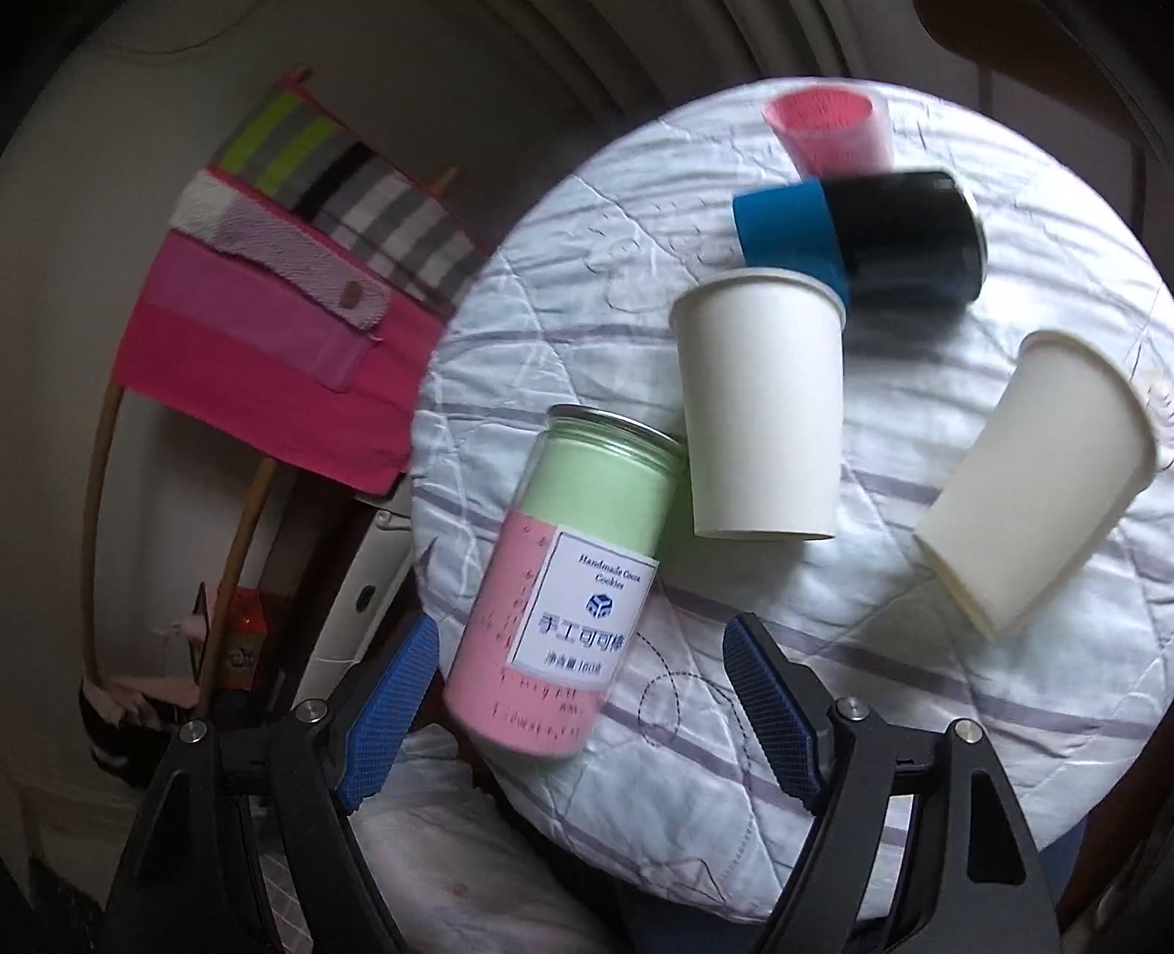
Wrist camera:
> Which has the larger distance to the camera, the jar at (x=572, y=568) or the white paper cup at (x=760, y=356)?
The jar.
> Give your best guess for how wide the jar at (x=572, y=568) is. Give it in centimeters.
About 5.9cm.
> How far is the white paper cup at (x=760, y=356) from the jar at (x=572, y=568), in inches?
About 3.7in.
